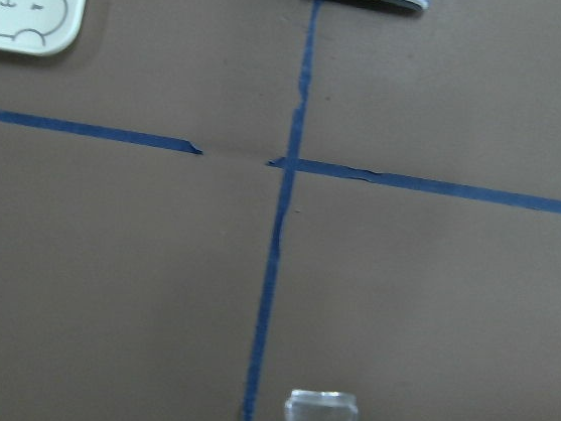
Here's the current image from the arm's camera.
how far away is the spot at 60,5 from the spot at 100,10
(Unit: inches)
1.4 inches

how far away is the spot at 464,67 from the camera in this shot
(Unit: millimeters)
371 millimeters

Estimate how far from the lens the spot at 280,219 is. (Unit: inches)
14.8 inches

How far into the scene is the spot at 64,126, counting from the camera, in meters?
0.396 meters

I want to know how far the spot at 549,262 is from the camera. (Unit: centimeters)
35.6 centimeters

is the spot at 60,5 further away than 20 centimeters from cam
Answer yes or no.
Yes

